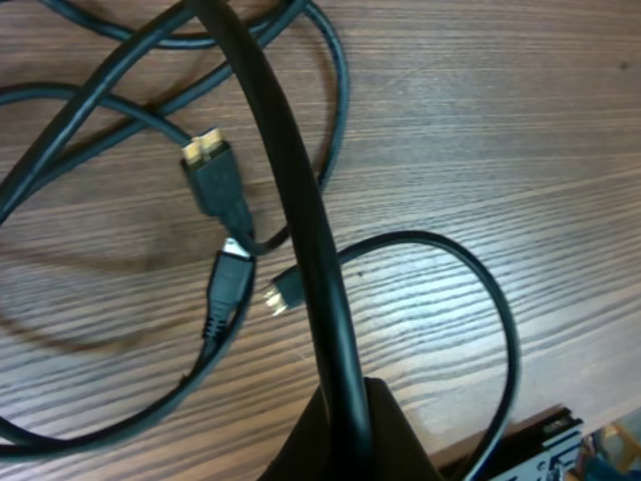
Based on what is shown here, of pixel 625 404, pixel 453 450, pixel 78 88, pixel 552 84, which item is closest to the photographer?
pixel 78 88

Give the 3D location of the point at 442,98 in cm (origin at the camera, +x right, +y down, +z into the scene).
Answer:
(6.4, -7.5, 22.3)

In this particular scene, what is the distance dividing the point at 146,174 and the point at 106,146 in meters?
0.018

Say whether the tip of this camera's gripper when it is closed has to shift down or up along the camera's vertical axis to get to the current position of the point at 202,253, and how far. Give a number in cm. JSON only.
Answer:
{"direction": "up", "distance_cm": 2.9}

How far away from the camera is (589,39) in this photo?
24.1 centimetres

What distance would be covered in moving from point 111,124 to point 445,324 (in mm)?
221

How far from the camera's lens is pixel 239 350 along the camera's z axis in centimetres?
23.6

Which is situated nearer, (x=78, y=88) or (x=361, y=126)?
(x=78, y=88)

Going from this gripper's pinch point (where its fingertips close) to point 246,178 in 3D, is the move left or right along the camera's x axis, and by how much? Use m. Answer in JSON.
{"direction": "left", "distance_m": 0.041}

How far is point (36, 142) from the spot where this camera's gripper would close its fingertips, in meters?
0.141

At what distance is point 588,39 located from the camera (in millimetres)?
241

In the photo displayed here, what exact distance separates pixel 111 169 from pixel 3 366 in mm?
100

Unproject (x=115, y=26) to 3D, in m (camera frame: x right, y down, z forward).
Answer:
(-0.075, -0.079, 0.164)

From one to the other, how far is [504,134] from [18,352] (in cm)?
26.7

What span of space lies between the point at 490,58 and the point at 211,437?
261 mm

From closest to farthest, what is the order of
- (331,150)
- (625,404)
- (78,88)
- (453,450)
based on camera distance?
(78,88) → (331,150) → (453,450) → (625,404)

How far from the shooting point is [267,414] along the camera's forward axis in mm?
259

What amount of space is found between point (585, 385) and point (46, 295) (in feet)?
1.371

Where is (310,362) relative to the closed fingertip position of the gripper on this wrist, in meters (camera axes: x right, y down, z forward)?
(-0.013, 0.037, 0.160)

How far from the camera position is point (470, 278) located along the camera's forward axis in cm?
27.6

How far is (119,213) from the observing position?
191 millimetres

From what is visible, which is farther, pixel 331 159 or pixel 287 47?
pixel 331 159

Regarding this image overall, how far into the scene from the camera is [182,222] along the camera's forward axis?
20.1 cm

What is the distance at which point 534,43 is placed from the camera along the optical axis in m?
0.230

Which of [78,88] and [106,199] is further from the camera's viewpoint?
[106,199]

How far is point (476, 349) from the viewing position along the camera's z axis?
303 mm

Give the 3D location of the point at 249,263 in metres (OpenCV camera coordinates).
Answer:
(-0.033, 0.011, 0.210)
